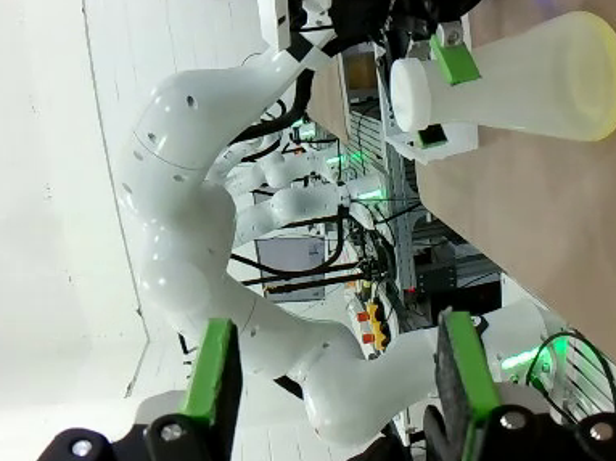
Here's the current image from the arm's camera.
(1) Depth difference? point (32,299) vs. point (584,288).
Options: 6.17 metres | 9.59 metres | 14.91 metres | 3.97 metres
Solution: 3.97 metres
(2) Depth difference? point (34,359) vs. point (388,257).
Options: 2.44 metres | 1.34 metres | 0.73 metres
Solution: 2.44 metres
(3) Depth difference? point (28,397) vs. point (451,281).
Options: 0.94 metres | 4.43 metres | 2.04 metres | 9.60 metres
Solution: 2.04 metres
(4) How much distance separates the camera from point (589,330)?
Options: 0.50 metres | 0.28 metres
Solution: 0.50 metres
